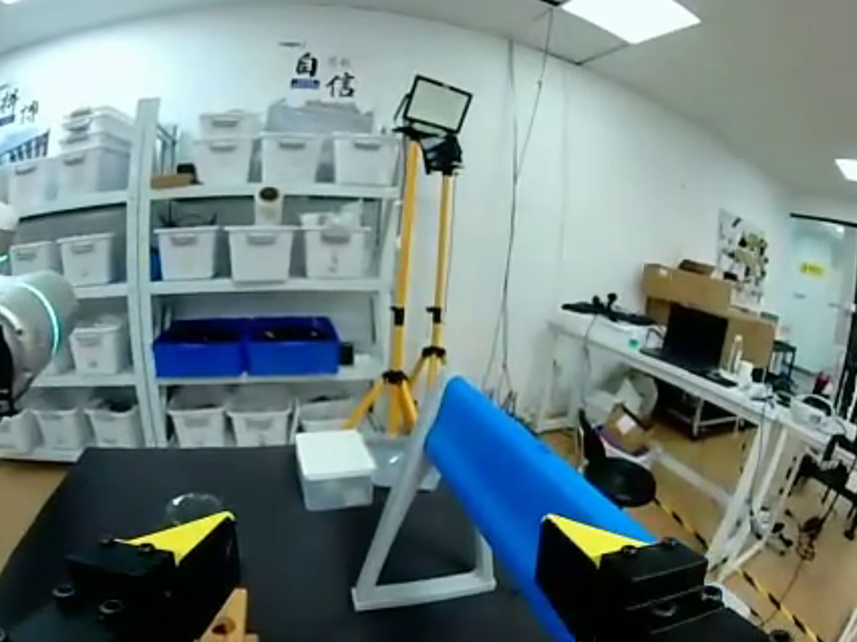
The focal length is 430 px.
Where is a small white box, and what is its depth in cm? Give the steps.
Position in the image: (334, 463)
Edge pixels: (300, 474), (372, 466)
Size in the image = √((372 − 300)² + (474 − 466)²) = 72 px
True size ≈ 10.2 cm
Distance from the camera = focal length × true size / size in the image = 430 × 10.2 / 72 = 60.9 cm
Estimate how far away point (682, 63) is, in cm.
172.2
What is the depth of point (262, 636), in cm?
35.9
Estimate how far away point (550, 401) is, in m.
2.884
